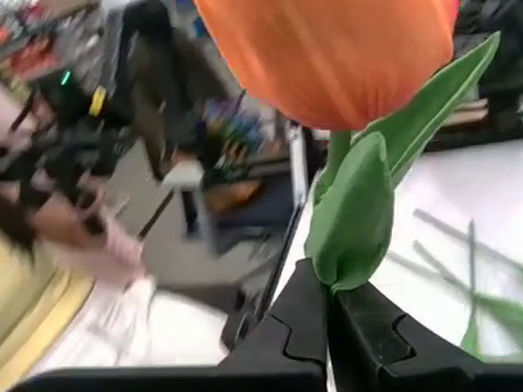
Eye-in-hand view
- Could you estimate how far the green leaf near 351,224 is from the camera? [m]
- About 0.090 m
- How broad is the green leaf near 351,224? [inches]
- About 0.7 in
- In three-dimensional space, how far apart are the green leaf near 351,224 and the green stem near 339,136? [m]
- About 0.019 m
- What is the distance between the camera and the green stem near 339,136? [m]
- About 0.091 m
